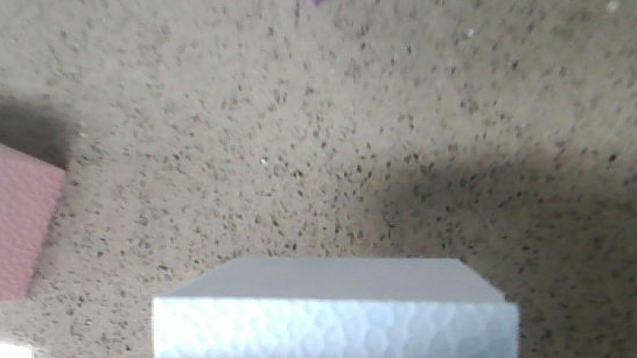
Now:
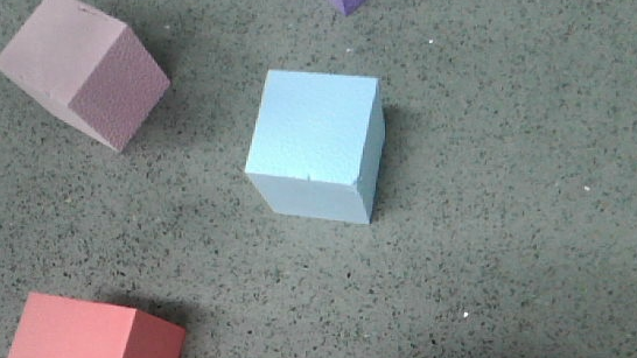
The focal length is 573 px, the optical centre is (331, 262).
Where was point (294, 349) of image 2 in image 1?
out of view
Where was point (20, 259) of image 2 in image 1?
out of view
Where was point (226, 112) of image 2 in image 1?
[163, 213]
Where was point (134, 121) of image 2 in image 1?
[30, 254]
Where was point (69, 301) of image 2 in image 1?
out of view
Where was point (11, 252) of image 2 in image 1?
out of view
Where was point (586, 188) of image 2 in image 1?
out of view
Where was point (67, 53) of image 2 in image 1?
out of view
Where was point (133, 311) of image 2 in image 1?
out of view
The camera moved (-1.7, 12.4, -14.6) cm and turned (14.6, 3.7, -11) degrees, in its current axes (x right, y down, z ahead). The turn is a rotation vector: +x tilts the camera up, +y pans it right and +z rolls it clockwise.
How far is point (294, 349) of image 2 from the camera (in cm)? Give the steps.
Same point in image 1: out of view, so can't triangulate
Depth by eye ≈ 32.6 cm
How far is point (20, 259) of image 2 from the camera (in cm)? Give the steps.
Same point in image 1: out of view, so can't triangulate
Depth by eye ≈ 37.1 cm
